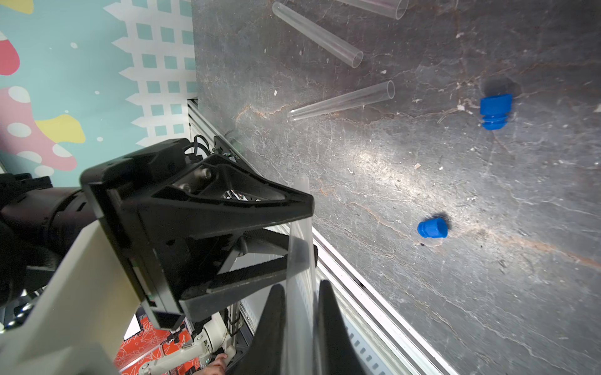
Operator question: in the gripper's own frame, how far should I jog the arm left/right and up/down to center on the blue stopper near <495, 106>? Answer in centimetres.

13.1 centimetres to the right, then 6.8 centimetres up

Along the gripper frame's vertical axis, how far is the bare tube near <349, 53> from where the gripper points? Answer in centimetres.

10.1 centimetres up

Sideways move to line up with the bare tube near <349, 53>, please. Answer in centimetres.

5.3 centimetres to the right

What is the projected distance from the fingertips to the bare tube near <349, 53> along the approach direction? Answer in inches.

7.3 inches

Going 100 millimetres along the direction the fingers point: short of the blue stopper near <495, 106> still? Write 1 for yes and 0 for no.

0

